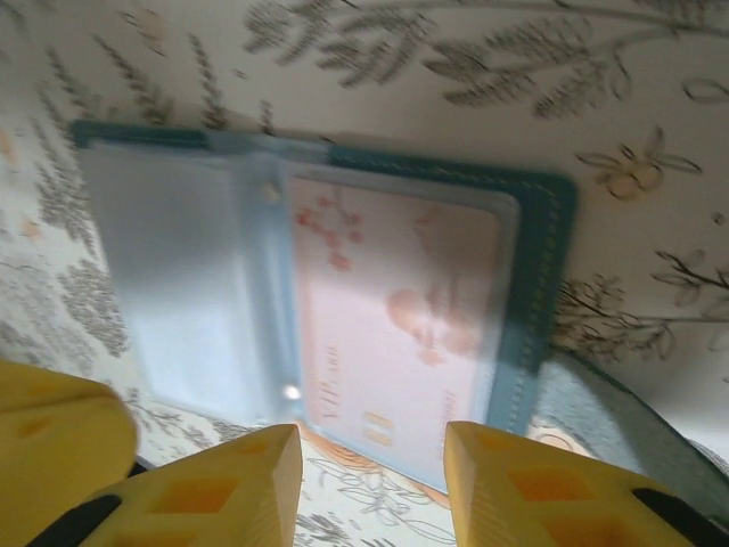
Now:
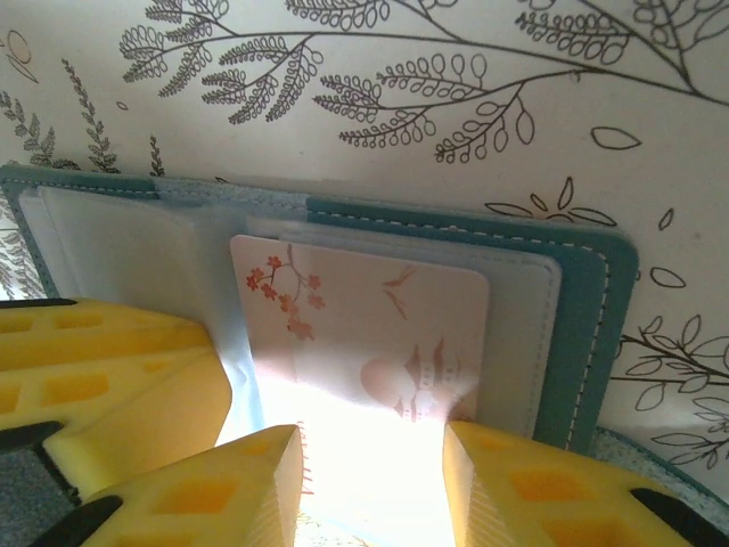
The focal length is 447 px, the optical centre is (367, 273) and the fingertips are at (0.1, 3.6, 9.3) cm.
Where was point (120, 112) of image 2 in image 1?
[238, 80]
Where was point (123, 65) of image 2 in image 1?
[246, 38]
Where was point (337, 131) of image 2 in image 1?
[442, 92]
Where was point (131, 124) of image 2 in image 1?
[246, 91]
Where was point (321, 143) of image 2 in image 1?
[425, 102]
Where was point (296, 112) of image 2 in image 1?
[405, 75]
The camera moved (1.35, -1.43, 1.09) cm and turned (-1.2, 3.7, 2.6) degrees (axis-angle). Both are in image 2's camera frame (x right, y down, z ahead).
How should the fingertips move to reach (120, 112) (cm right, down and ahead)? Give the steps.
Match in image 1: (238, 80)
Lens distortion: small
Without the rotation = (238, 80) rotated by (1.2, -3.7, -2.6) degrees = (196, 71)
Disparity in x = 196 - 120 = 76 px
Pixels from centre = 196 - 367 = -171 px
Depth = (focal length * move right - pixels from centre * move ahead) / disparity = (447 * 1.35 - (-171) * 1.09) / 76 = (603.45 - (-186.39)) / 76 = 789.84 / 76 = 10.4 cm
Right of the camera: about -5.9 cm
Down from the camera: about -3.8 cm
Offset = (right, down, depth) - fingertips = (-5.9, -3.8, 10.4) - (0.1, 3.6, 9.3) = (-6.0, -7.4, 1.1) cm
Would closing now pinch that exact spot? no
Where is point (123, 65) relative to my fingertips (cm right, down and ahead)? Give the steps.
Match in image 1: (246, 38)
Lens distortion: small
Without the rotation = (246, 38) rotated by (1.2, -3.7, -2.6) degrees = (202, 27)
Disparity in x = 202 - 123 = 79 px
Pixels from centre = 202 - 367 = -165 px
Depth = (focal length * move right - pixels from centre * move ahead) / disparity = (447 * 1.35 - (-165) * 1.09) / 79 = (603.45 - (-179.85)) / 79 = 783.3 / 79 = 9.9 cm
Right of the camera = (x - centre x) * depth / focal length = (123 - 367) * 9.9 / 447 = -5.4 cm
Down from the camera = (y - centre y) * depth / focal length = (65 - 273) * 9.9 / 447 = -4.6 cm
Offset = (right, down, depth) - fingertips = (-5.4, -4.6, 9.9) - (0.1, 3.6, 9.3) = (-5.5, -8.2, 0.6) cm
Would closing now pinch that exact spot? no
